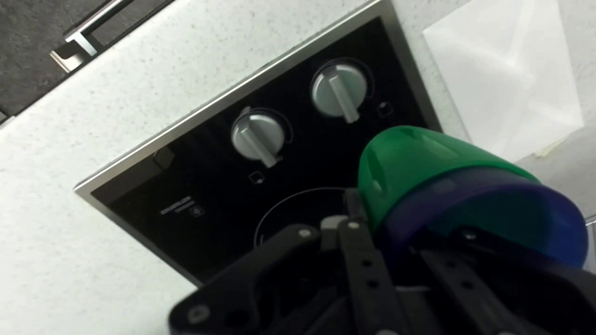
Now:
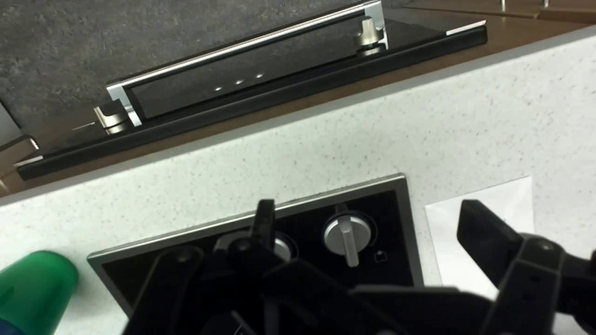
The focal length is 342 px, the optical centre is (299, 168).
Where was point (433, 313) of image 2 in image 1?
on the gripper
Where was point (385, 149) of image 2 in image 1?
out of view
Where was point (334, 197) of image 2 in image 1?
[310, 46]
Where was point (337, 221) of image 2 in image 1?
[322, 76]
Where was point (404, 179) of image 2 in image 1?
[387, 1]
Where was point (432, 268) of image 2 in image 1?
[449, 111]
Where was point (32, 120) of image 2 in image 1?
hidden
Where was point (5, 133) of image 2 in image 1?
hidden
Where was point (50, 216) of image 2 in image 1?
[18, 153]
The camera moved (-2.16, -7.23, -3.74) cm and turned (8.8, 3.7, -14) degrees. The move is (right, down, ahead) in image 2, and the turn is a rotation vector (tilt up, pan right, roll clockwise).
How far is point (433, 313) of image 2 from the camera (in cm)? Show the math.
Same point in image 1: it moves with the camera, so can't triangulate
Depth by eye ≈ 8.7 cm
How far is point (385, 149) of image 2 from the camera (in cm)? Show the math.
Same point in image 1: out of view, so can't triangulate
Depth by eye ≈ 28.0 cm
